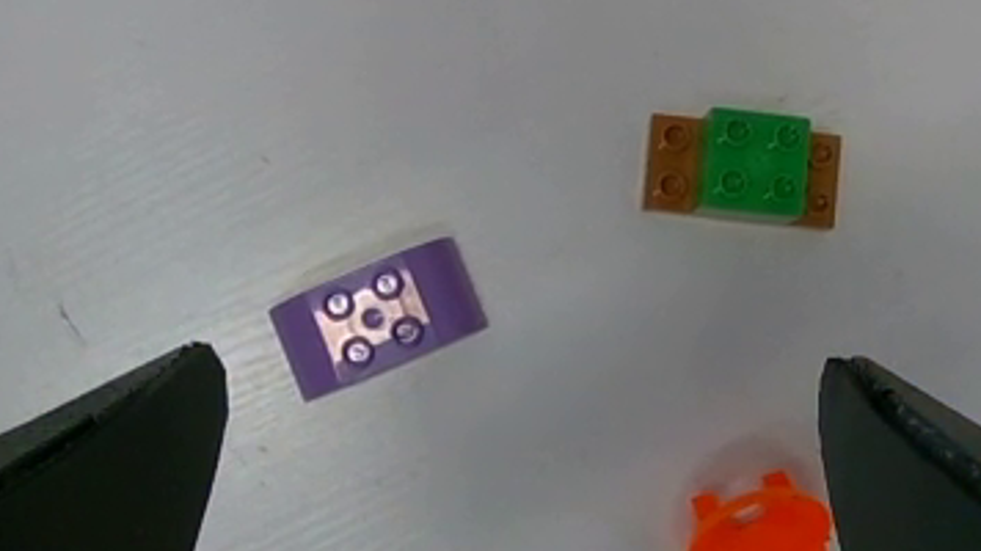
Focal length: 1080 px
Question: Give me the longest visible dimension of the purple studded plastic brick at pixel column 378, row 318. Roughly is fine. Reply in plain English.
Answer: Roughly 61 millimeters at its longest.

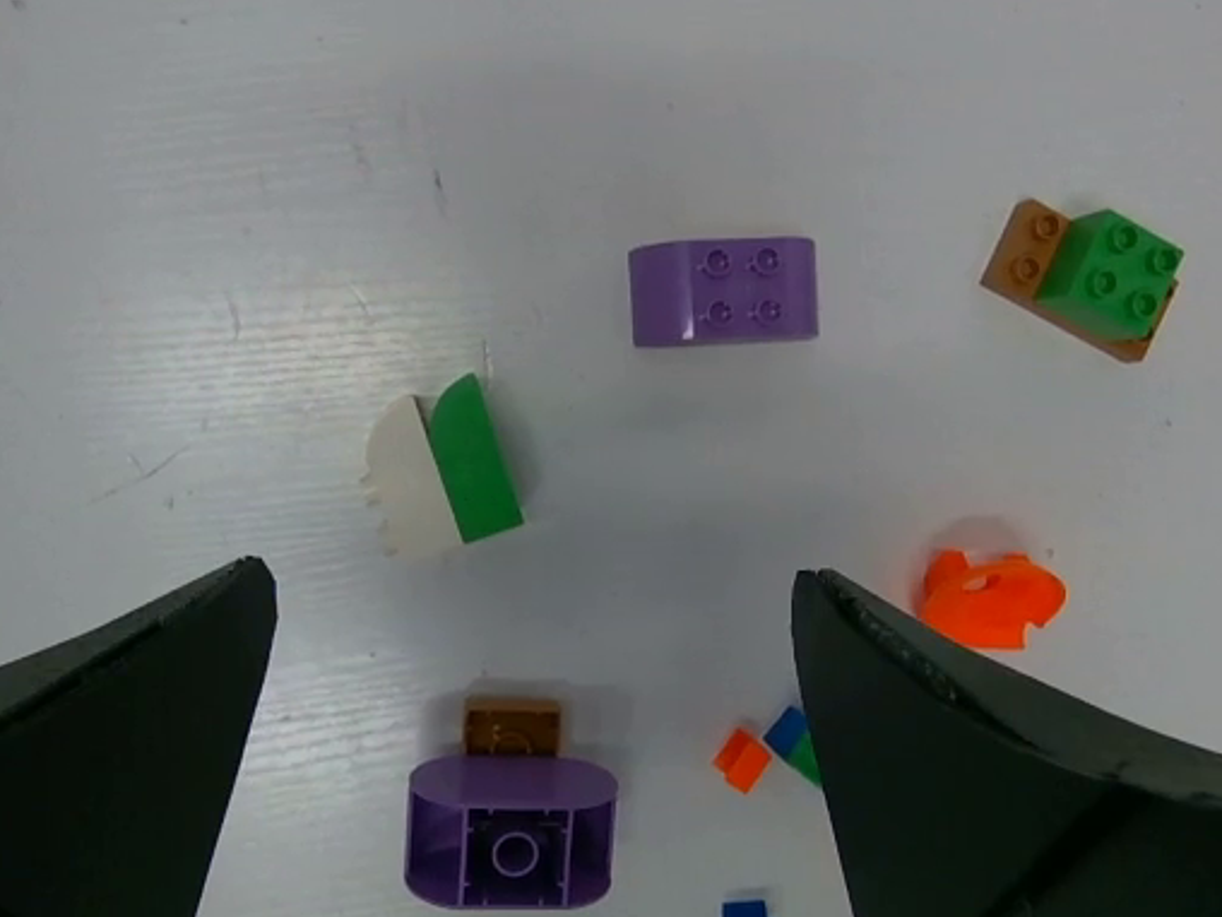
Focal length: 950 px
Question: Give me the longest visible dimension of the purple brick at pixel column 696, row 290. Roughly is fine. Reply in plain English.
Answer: Roughly 59 millimeters at its longest.

